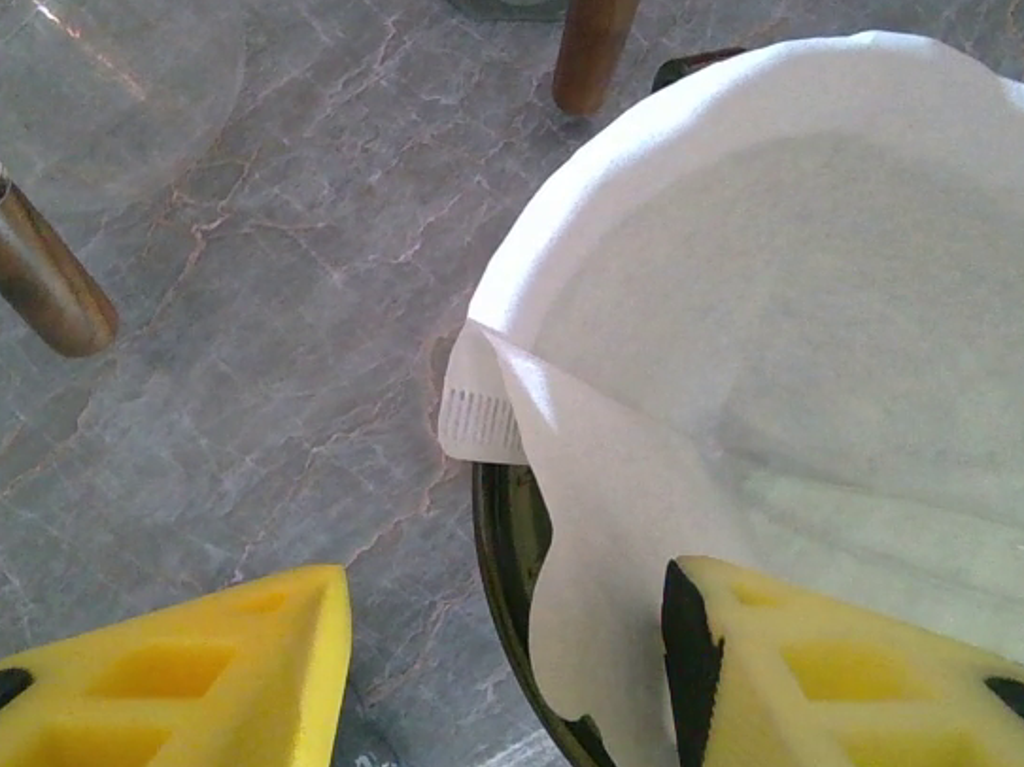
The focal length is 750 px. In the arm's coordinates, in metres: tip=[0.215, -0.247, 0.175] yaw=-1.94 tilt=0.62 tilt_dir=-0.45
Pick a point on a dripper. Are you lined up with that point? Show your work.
Dripper: at (505, 529)
Where the gripper would land if lowered straight down: (503, 594)
Offset right in the picture: about 0.000 m
Offset up in the picture: about 0.008 m
Picture right, in the arm's axes = (cos(yaw), sin(yaw)) = (cos(-1.94), sin(-1.94)) = (-0.361, -0.933)
Picture up, in the arm's axes = (-sin(yaw), cos(yaw)) = (0.933, -0.361)
Move = offset right * picture right + offset up * picture up = 0.000 * (-0.361, -0.933) + 0.008 * (0.933, -0.361) = (0.007, -0.003) m
Target = tip + move = (0.215, -0.247) + (0.007, -0.003) = (0.222, -0.250) m
Distance to move = sqrt(0.007^2 + (-0.003)^2) = 0.008 m
Lined up (within 0.02 m)? 0.008 < 0.02, so yes
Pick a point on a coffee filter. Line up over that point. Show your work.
Coffee filter: at (807, 303)
Where the gripper would land if lowered straight down: (503, 594)
Offset right in the picture: about 0.050 m
Offset up in the picture: about 0.041 m
Picture right, in the arm's axes = (cos(yaw), sin(yaw)) = (cos(-1.94), sin(-1.94)) = (-0.361, -0.933)
Picture up, in the arm's axes = (-sin(yaw), cos(yaw)) = (0.933, -0.361)
Move = offset right * picture right + offset up * picture up = 0.050 * (-0.361, -0.933) + 0.041 * (0.933, -0.361) = (0.020, -0.061) m
Target = tip + move = (0.215, -0.247) + (0.020, -0.061) = (0.235, -0.308) m
Distance to move = sqrt(0.020^2 + (-0.061)^2) = 0.064 m
Lined up already (within 0.02 m)? 0.064 >= 0.02, so no
